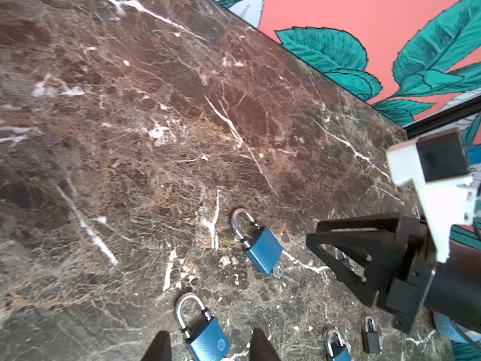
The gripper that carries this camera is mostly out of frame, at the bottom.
**gripper to the blue padlock seen at x=264, y=249: go left or go right?**
right

**Please report the distance between the fingertips and the black padlock seen at x=371, y=338.**
425 millimeters

**how far till the fingertips are even with the blue padlock seen at x=264, y=249**
189 millimeters

